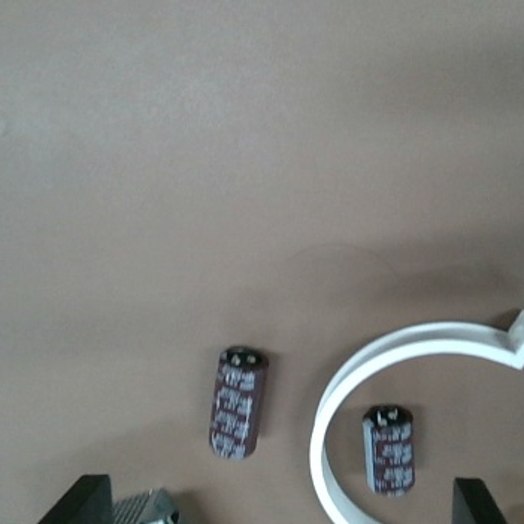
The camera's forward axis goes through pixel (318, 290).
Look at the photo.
(1) Assuming camera axes x right, y down, z forward, what's the position vector of the curved clip with respect to the gripper fingertips, in m?
Solution: 0.023, -0.009, 0.165
(2) What are the components, in m, of the vector that starts at the fingertips and ends at the electrolytic capacitors? Use camera axes x right, y down, z forward.
Solution: -0.034, 0.001, 0.168
